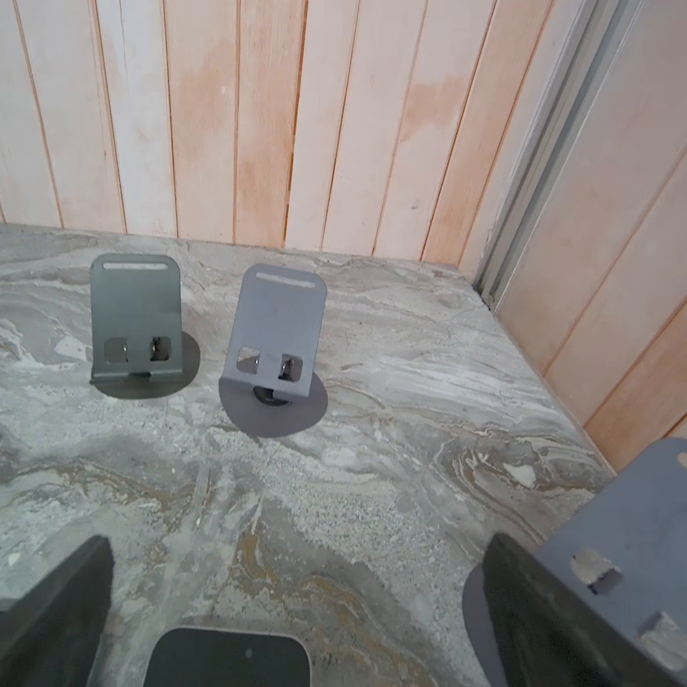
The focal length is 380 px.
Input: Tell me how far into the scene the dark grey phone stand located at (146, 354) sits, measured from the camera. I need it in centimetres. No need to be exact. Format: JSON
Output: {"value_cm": 27}
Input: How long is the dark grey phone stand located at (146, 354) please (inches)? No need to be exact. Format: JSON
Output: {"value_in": 4}
